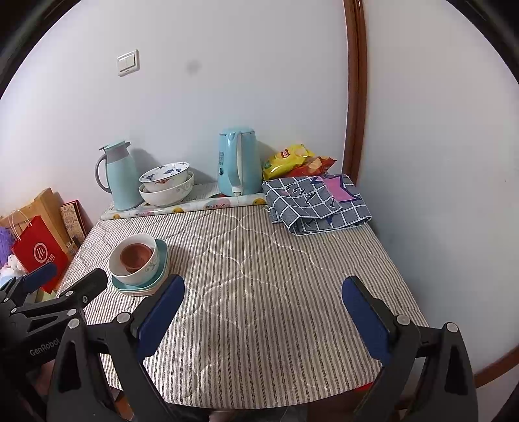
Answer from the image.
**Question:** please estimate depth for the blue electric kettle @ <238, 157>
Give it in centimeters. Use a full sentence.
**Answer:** From the lens, the blue electric kettle @ <238, 157> is about 53.9 centimeters away.

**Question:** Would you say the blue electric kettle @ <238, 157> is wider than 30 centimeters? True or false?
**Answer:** false

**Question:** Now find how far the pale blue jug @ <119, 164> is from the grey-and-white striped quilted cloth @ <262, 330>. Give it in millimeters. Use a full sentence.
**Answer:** Between the grey-and-white striped quilted cloth @ <262, 330> and the pale blue jug @ <119, 164>, the distance is 647 millimeters.

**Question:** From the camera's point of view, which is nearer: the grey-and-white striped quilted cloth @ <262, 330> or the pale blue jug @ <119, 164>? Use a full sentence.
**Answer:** Comparing the grey-and-white striped quilted cloth @ <262, 330> and the pale blue jug @ <119, 164>, the smaller distance from the camera belongs to the grey-and-white striped quilted cloth.

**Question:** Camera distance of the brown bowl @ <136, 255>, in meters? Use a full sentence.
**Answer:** Measured from the camera, the brown bowl @ <136, 255> is 0.358 meters away.

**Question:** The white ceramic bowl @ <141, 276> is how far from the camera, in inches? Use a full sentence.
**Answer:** Along the camera's viewing axis, the white ceramic bowl @ <141, 276> is 12.3 inches out.

